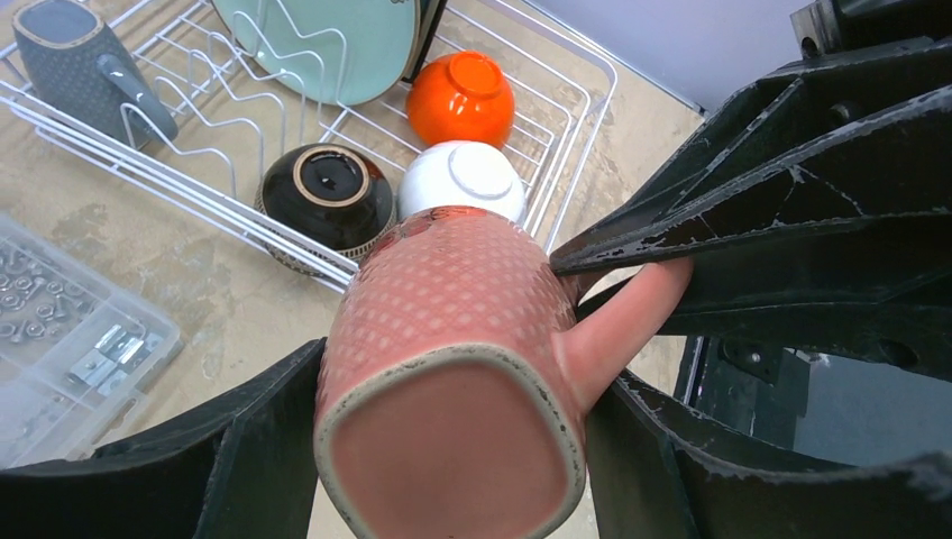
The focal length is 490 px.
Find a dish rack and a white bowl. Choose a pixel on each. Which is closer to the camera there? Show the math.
Dish rack: pixel (226, 100), depth ~ 44.6 cm
White bowl: pixel (460, 174), depth ~ 38.5 cm
Compare the depths: 38.5 < 44.6
Answer: white bowl
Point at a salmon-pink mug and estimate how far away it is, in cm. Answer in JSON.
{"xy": [467, 375], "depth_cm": 9.0}
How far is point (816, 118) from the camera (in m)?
0.12
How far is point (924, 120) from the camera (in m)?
0.07
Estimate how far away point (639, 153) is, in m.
0.59
